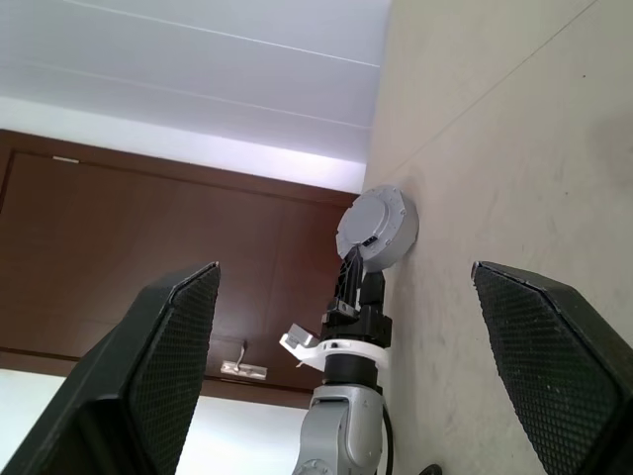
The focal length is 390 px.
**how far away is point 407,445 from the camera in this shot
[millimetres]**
312 millimetres

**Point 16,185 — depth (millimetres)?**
1154 millimetres

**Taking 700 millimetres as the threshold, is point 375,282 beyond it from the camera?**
no

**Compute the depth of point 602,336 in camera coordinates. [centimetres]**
6.6 centimetres

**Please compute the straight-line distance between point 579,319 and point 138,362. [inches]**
3.0 inches

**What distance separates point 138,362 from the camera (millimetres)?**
61 millimetres

